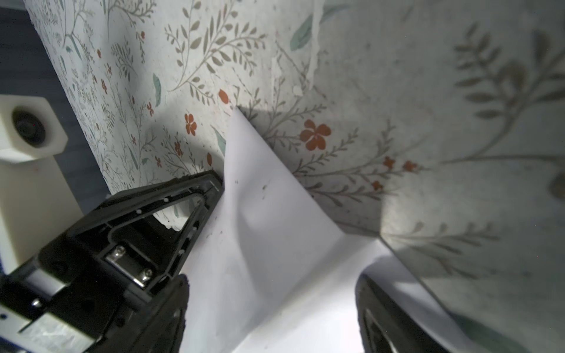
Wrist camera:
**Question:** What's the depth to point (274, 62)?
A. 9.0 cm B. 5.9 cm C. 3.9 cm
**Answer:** A.

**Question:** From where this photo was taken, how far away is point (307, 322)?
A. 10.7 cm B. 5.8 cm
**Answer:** A.

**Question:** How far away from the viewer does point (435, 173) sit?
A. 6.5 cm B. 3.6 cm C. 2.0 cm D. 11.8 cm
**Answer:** A.

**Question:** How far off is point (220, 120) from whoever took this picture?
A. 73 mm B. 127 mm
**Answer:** B.

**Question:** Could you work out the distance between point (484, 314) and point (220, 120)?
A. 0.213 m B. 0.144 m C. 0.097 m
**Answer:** B.

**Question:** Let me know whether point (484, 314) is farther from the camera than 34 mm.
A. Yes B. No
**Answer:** A.

